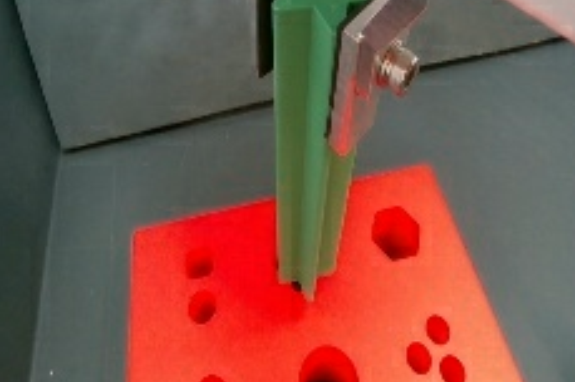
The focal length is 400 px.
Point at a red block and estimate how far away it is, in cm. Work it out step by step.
Pixel: (418, 358)
Edges: (131, 327), (498, 327)
Apparent size = 498 - 131 = 367 px
Physical size ≈ 23.3 cm
Distance = focal length · physical size / apparent size = 400 · 23.3 / 367 = 25.4 cm
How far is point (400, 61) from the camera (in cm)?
11.0
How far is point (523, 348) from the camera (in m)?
0.291
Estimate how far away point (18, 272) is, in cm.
30.1
